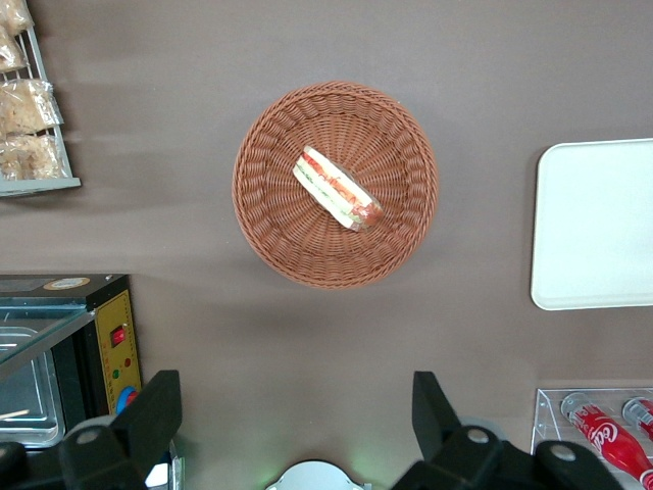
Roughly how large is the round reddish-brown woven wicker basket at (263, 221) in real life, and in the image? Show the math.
Actual span ≈ 29.1 cm
Edge pixels: (335, 82), (335, 288)
Span in the image = 288 - 82 = 206 px
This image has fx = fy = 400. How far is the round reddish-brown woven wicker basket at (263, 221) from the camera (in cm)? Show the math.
Depth = focal length · actual span / span in the image = 400 · 29.1 / 206 = 56.5 cm
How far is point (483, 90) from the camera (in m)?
0.584
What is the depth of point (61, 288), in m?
0.584
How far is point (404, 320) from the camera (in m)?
0.666
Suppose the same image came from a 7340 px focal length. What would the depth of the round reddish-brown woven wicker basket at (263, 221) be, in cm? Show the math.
Depth = focal length · actual span / span in the image = 7340 · 29.1 / 206 = 1036.9 cm
